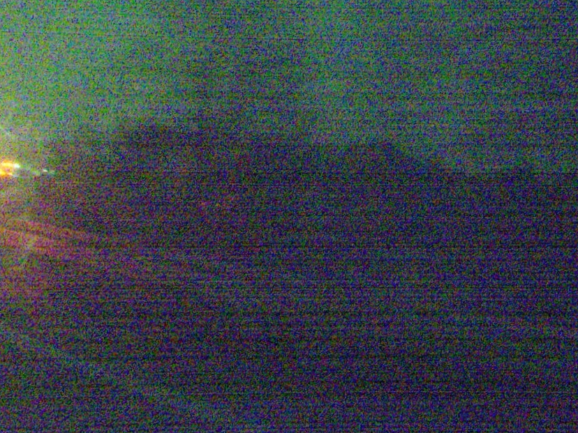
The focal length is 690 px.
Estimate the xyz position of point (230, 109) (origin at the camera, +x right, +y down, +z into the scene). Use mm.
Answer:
(-1250, -2325, 16261)

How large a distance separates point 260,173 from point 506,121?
246 inches

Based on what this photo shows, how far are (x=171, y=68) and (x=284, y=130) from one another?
12.4ft

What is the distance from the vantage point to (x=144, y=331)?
10.5m

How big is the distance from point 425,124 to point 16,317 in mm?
9379

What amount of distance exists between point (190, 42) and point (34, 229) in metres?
5.50

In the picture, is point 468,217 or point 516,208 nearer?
point 516,208

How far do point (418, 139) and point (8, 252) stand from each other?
365 inches

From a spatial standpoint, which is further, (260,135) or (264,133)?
(264,133)

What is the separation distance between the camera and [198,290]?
10717 mm

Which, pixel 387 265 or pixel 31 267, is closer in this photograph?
pixel 31 267

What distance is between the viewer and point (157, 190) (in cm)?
1709

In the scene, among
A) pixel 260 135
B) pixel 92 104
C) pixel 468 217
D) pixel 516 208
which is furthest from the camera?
pixel 92 104

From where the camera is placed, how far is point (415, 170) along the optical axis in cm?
1551

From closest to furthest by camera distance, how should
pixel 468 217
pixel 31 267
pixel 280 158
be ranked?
pixel 468 217 → pixel 31 267 → pixel 280 158

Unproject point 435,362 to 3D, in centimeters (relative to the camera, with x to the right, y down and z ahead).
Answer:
(174, 170, 809)

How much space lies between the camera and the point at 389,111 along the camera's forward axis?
15.1 meters

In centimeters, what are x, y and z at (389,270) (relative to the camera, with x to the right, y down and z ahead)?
(228, 118, 1548)

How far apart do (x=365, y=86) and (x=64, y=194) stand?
45.5 feet

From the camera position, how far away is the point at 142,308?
11.0 meters

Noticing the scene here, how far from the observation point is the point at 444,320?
7.92 metres

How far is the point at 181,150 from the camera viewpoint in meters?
17.2

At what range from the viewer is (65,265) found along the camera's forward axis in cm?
1366
